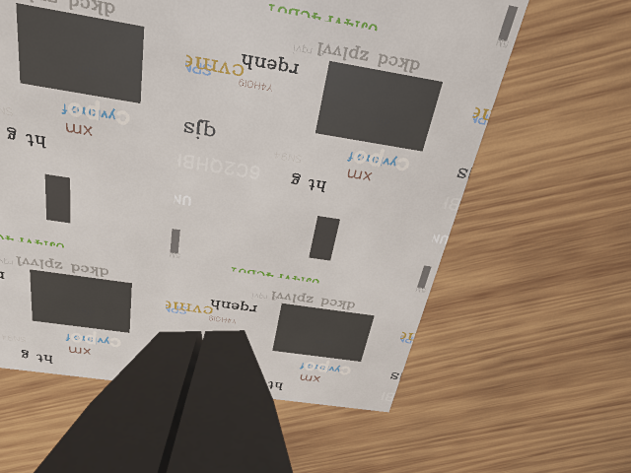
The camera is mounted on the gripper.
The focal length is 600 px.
Lining up the fingers on the spot at <418, 89> means moving them 6cm to the right and 0cm up.
The approach depth from the fingertips to the sheet of paper at <238, 178> is about 14cm.
To line the gripper up with the spot at <501, 101>, it needs to move 9cm to the right.
The alignment correction needed for the spot at <567, 50> in the tool frame is 11cm to the right and 2cm up.
